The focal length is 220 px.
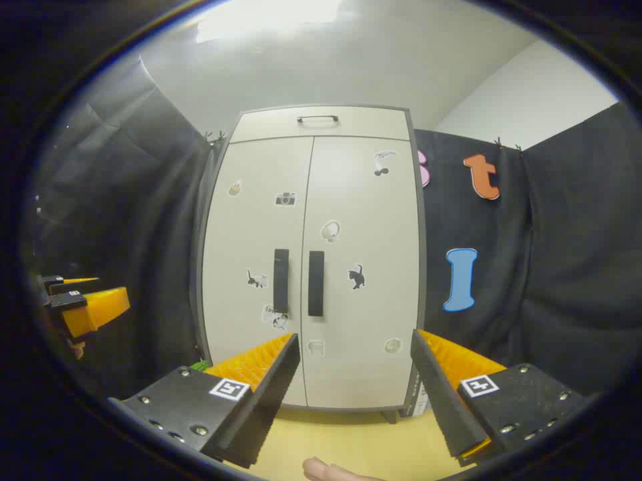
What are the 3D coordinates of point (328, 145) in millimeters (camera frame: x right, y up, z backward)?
(10, 277, -505)

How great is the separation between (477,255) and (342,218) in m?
0.72

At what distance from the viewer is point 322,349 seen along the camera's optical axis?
0.42 meters

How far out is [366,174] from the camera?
47.0 cm

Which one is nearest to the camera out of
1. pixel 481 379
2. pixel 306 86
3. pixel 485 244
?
pixel 481 379

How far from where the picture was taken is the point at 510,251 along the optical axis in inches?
27.38

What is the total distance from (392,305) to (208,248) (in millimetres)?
476

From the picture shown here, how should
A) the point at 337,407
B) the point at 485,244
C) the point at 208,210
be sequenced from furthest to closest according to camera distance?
the point at 485,244 > the point at 208,210 > the point at 337,407

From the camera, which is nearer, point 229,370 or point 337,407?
point 229,370

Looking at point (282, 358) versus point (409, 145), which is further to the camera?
point (409, 145)

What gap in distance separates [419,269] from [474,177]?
78.9cm

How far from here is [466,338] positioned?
0.73 meters

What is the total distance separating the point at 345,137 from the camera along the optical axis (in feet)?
1.66

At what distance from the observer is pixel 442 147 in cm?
87.9

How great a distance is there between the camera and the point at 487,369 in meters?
0.07

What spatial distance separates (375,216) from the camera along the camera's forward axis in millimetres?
445

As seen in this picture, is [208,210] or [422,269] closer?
[422,269]

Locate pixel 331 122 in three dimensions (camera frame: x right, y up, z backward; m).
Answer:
(0.016, 0.380, -0.525)

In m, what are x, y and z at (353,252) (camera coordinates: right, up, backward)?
(0.067, -0.027, -0.437)

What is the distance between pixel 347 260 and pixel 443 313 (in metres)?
0.66

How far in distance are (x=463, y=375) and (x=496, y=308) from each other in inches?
39.39

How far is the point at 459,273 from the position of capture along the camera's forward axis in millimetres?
766

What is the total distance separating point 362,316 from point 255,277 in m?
0.27
